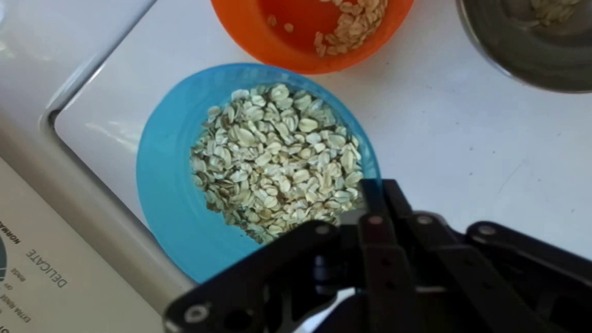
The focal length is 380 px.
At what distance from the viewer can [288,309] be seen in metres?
0.109

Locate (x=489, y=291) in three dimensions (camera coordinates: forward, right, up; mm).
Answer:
(85, 44, -29)

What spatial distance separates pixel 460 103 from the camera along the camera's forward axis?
0.245 metres

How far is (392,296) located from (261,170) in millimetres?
124

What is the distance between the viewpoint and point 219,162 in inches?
7.93

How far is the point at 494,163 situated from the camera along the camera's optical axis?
0.820 feet

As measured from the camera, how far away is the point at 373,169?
171 mm

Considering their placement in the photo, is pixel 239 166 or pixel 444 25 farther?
pixel 444 25

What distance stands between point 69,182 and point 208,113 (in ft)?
0.585

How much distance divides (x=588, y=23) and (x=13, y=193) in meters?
0.385

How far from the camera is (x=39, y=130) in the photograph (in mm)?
299

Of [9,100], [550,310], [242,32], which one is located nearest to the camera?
[550,310]

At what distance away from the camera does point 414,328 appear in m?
0.072

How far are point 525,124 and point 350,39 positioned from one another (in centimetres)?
12.8

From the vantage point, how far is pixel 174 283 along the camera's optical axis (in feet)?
1.020

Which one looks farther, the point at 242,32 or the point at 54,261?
the point at 54,261

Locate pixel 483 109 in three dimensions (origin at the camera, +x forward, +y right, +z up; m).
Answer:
(0.244, 0.124, 0.038)

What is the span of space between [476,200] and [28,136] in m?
0.340

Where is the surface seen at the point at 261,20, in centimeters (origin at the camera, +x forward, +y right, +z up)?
(25.1, -2.3, 9.7)

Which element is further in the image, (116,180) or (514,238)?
(116,180)

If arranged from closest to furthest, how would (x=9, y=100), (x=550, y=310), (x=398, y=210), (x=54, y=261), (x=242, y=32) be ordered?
(x=550, y=310)
(x=398, y=210)
(x=242, y=32)
(x=54, y=261)
(x=9, y=100)

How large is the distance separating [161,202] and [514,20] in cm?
23.2

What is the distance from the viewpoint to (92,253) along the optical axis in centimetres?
29.2
